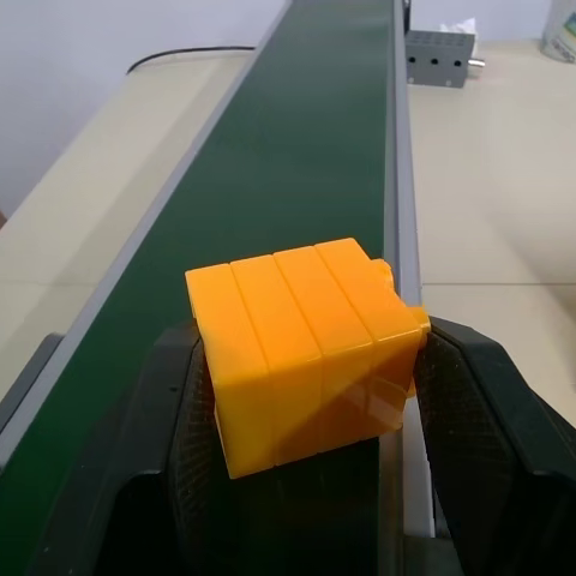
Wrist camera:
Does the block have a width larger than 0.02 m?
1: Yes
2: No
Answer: 1
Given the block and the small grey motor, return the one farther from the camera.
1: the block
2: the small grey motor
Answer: 2
